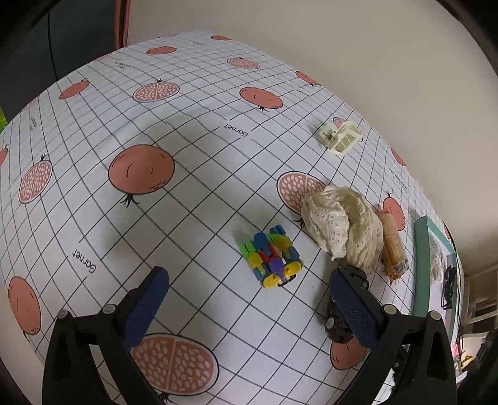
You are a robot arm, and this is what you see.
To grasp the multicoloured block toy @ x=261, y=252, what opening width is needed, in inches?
About 1.3 in, judging by the image.
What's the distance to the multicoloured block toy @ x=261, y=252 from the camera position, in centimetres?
I'd estimate 13.0 cm.
